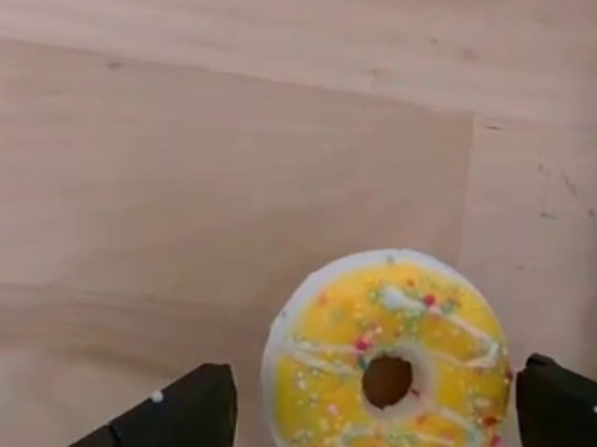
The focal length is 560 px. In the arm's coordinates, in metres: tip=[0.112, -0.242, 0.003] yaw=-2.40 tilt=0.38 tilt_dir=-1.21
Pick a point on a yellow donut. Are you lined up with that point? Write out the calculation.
Yellow donut: at (385, 324)
Spot straight below the gripper: (375, 376)
Offset right in the image ≈ 0.000 m
Offset up in the image ≈ 0.011 m
Image right, in the arm's axes = (cos(yaw), sin(yaw)) = (cos(-2.40), sin(-2.40)) = (-0.737, -0.675)
Image up, in the arm's axes = (-sin(yaw), cos(yaw)) = (0.675, -0.737)
Move = offset right * image right + offset up * image up = 0.000 * (-0.737, -0.675) + 0.011 * (0.675, -0.737) = (0.007, -0.008) m
Goal = tip + move = (0.112, -0.242) + (0.007, -0.008) = (0.119, -0.250) m
Distance to move = sqrt(0.007^2 + (-0.008)^2) = 0.011 m
Lined up (within 0.02 m)? 0.011 < 0.02, so yes
